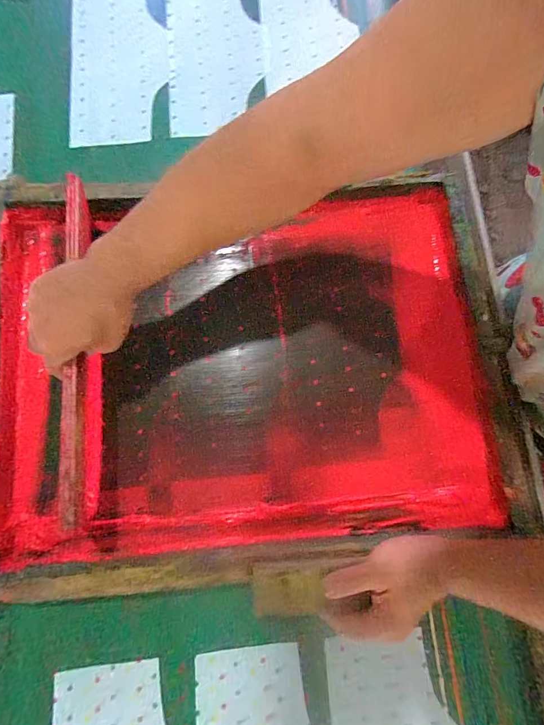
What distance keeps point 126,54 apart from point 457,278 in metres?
0.649

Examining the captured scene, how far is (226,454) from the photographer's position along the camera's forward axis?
0.493 metres

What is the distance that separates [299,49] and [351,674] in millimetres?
921

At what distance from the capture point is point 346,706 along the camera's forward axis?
44.8cm

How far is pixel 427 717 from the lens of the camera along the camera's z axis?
1.456 feet

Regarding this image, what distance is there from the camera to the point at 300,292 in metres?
0.529

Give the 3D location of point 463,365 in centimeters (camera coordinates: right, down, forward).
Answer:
(26.2, 0.4, 48.4)

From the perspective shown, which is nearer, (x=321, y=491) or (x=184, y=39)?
(x=321, y=491)

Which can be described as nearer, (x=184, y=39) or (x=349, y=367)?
(x=349, y=367)

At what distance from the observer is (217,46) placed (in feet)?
1.951

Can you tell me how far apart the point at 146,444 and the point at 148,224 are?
0.946 ft

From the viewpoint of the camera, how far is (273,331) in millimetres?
517

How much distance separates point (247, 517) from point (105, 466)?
196 mm

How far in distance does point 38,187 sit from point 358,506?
61.1 centimetres

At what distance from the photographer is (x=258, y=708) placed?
44.6 centimetres

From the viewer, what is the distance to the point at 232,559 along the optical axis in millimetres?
427

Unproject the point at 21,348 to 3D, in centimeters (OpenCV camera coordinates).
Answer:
(-33.2, -2.1, 50.1)

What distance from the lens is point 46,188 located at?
0.504 metres

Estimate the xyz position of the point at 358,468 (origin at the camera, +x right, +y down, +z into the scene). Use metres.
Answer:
(0.117, 0.141, 0.491)

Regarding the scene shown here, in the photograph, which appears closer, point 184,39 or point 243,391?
point 243,391

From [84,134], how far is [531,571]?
795 millimetres
